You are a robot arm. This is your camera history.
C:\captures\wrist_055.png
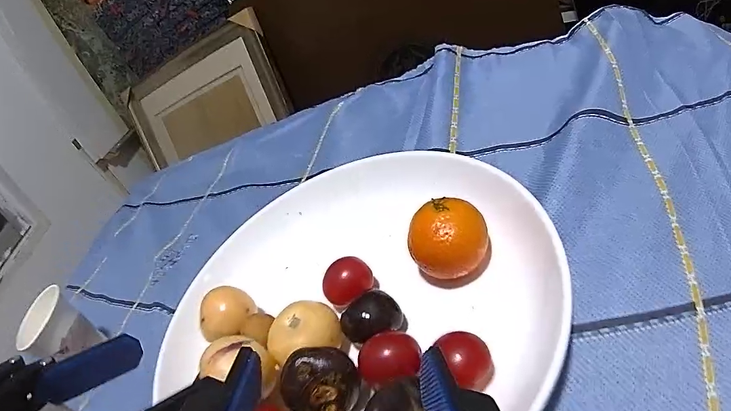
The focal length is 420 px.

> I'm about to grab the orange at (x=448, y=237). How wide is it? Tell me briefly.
Somewhere near 4.5 cm.
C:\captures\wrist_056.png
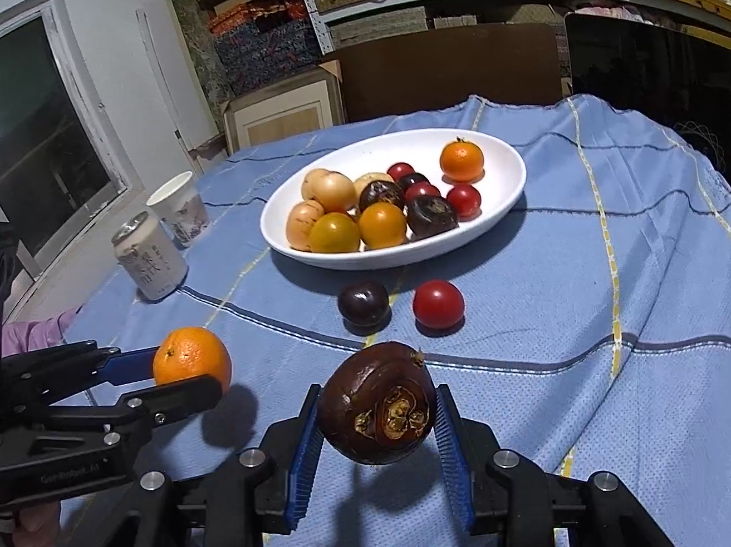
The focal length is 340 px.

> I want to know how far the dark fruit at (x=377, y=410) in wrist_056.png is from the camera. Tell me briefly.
Looks like 10.1 cm.
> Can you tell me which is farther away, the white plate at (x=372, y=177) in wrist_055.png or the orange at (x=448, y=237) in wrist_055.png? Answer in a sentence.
The white plate is the more distant one.
